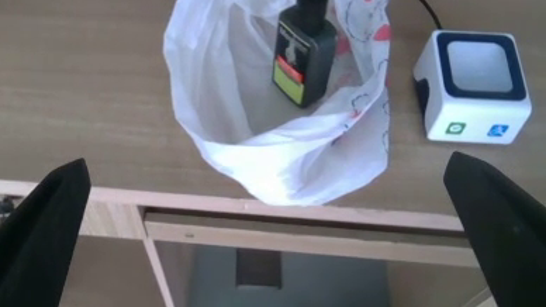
[request] Guess how far the spot at column 377, row 158 is from the lens. (Unit: inches) Just the number.
[reply] 17.6
[request] What is the depth value of the bag @ column 286, row 71 (inches)? Just the number.
[reply] 19.9
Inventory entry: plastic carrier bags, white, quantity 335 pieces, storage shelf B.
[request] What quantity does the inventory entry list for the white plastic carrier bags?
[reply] The entry lists 335 pieces.
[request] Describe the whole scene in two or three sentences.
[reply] A wooden desk is seen from above, with an open white plastic bag on it and a dark object with red and yellow-green labels at the mouth of the bag. To the right is a small white device with a dark-framed top and green and blue logos on its front. Two dark gripper fingers show at the left and right edges, and a partly visible drawer or compartment is below the desktop.
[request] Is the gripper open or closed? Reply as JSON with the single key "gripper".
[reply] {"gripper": "open"}
[request] Is the spot at column 324, row 272 in front of the spot at column 382, row 172, as seen from the camera?
[reply] No.
